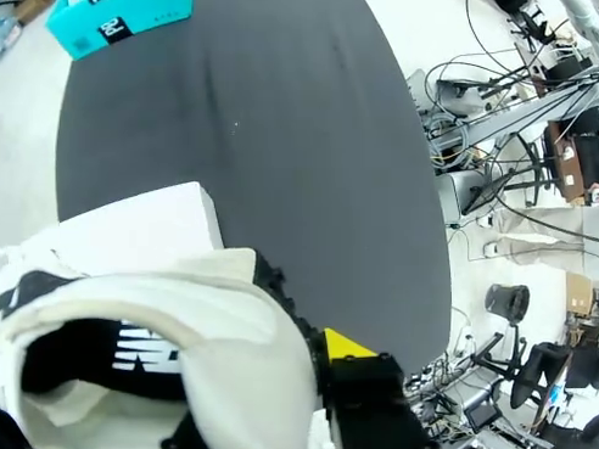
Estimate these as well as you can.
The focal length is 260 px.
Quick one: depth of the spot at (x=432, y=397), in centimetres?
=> 120.3 cm
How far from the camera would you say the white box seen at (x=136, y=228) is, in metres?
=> 0.212 m
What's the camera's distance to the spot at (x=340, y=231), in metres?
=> 0.403 m
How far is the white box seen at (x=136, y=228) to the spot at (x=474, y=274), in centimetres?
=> 180.5 cm
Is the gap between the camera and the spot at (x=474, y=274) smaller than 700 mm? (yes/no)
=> no
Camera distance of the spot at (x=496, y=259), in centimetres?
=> 145.8 cm
